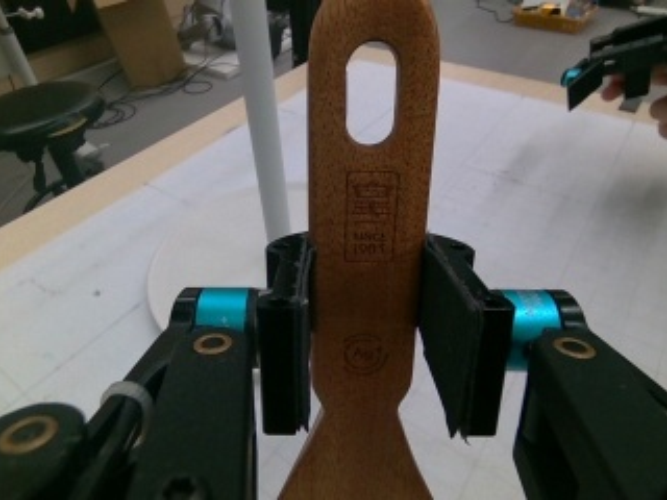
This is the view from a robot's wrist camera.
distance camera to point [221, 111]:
24.3 in.
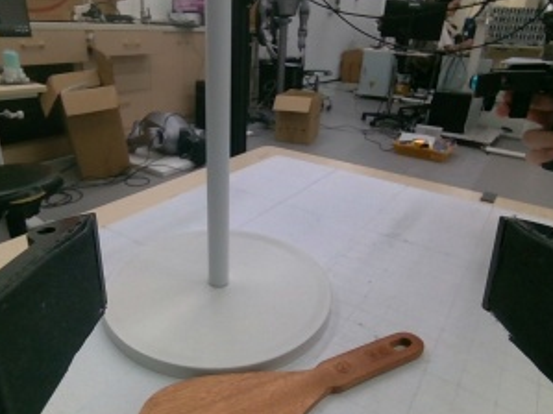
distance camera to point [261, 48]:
151.3 in.
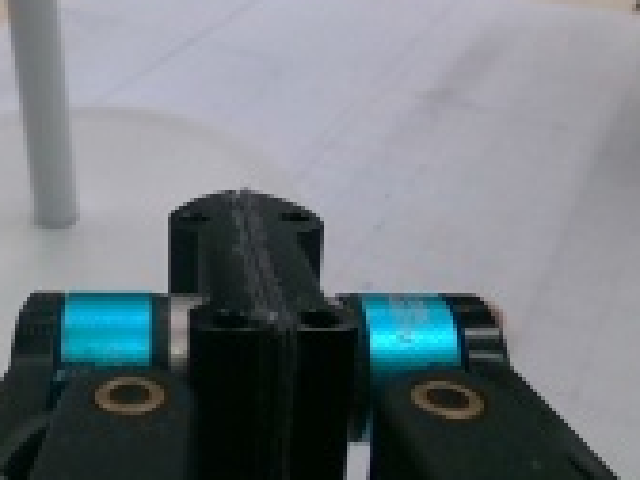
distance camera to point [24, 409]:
2.7 in.
